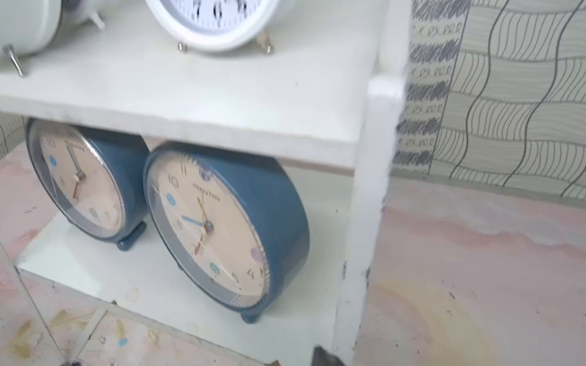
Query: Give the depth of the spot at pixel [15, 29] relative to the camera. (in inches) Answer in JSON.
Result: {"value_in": 7.5}
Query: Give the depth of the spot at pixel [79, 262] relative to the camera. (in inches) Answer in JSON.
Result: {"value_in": 12.4}
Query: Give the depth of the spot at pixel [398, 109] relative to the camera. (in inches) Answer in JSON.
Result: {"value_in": 5.5}
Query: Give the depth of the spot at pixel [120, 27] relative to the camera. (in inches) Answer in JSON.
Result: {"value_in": 10.2}
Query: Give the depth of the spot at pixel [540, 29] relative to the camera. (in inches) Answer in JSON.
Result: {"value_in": 21.7}
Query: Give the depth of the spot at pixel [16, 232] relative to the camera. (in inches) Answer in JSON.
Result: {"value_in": 21.6}
